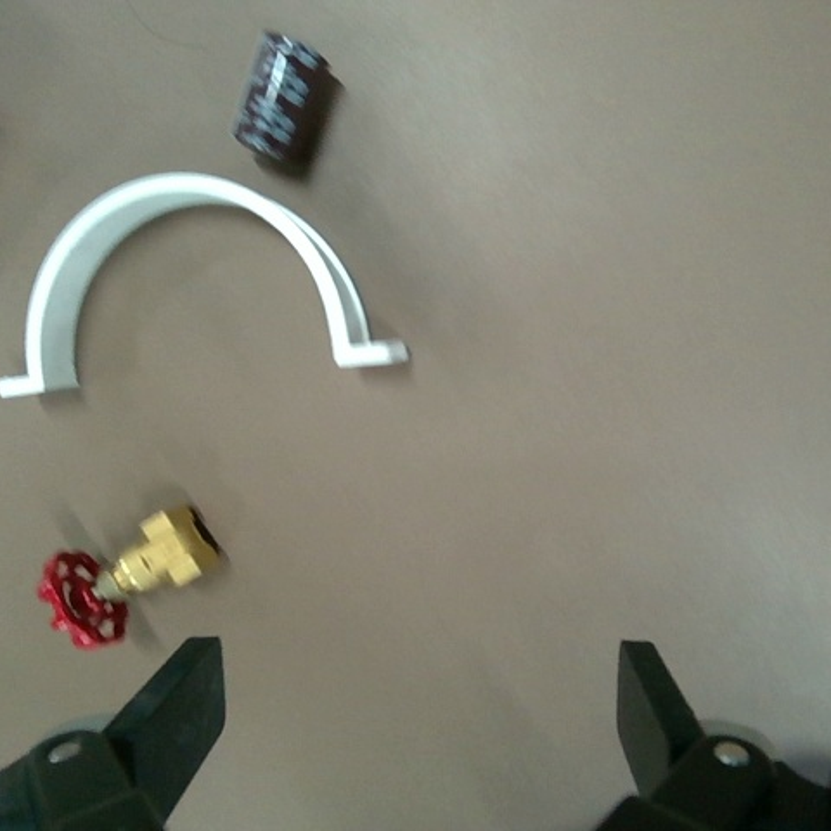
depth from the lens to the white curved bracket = 30.6 centimeters.
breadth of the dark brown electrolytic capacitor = 3.6 centimeters.
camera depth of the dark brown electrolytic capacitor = 28.2 centimeters.
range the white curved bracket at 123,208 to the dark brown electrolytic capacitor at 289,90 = 9.6 centimeters.
